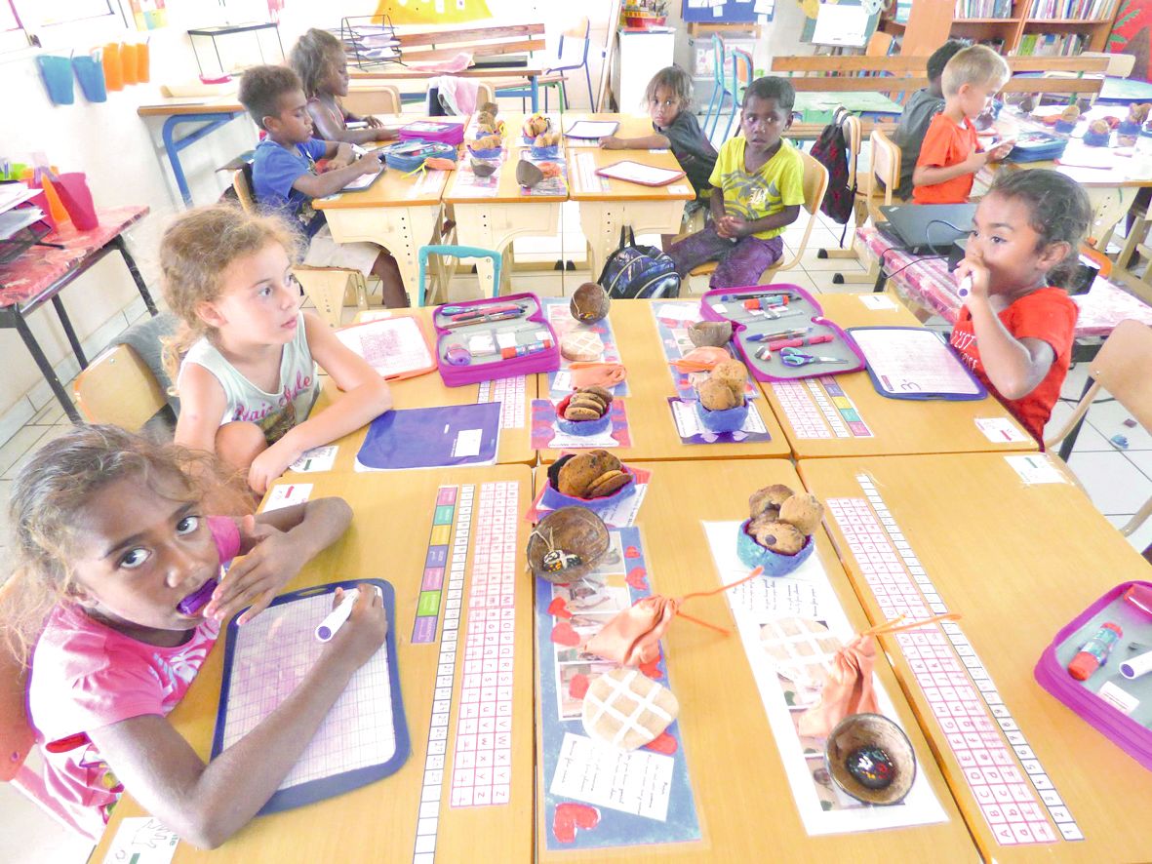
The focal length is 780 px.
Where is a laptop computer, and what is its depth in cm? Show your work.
Position in the image: (927, 226)
Edges: (877, 227), (972, 223)
Size in the image = sqrt((972 - 877)^2 + (227 - 223)^2) = 95 px
True size: about 23.8 cm
Depth = focal length * true size / size in the image = 780 * 23.8 / 95 = 195.4 cm
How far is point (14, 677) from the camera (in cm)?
81.8
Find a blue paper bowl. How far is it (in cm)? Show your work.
Position in the image: (587, 502)
Edges: (540, 502), (635, 490)
Size in the image = sqrt((635 - 540)^2 + (502 - 490)^2) = 96 px
True size: about 12.0 cm
Depth = focal length * true size / size in the image = 780 * 12.0 / 96 = 97.5 cm
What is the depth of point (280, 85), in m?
1.965
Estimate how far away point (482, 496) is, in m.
1.040
